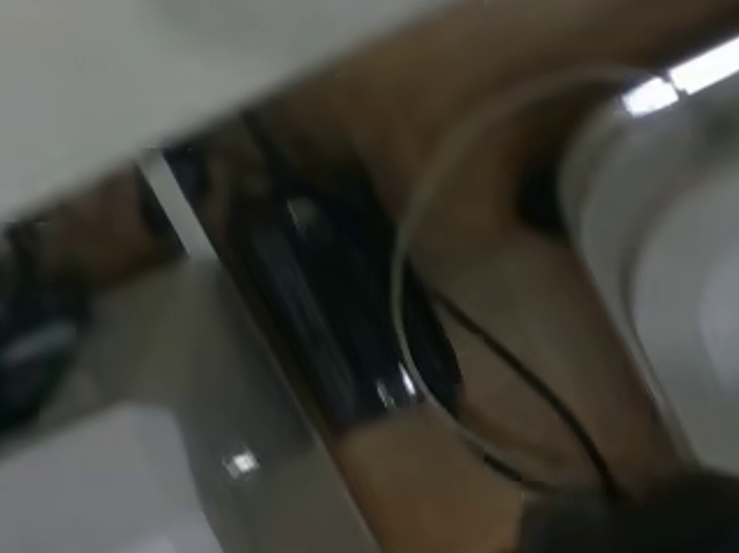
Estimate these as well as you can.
Which is nearer to the camera, would you say: pixel <126, 341> or pixel <167, 61>?
pixel <167, 61>
How much more depth does pixel <510, 33> have than pixel <265, 38>? Use cm. Number only.
82.0
From this vantage point, how far off is pixel <8, 322>? Use cm. Number only.
117.5
Find the distance between the metal frame post seen at <290, 491> and the camera. Use cm. Number only.
107.8
How far does the camera sit from pixel <501, 269>? Use cm. Number only.
124.9
From this vantage point, how far off is pixel <339, 519>? Use cm. Number only.
122.2
Find the distance between pixel <8, 322> and the metal frame post seen at <290, 491>. Use cm. Number only.
28.8
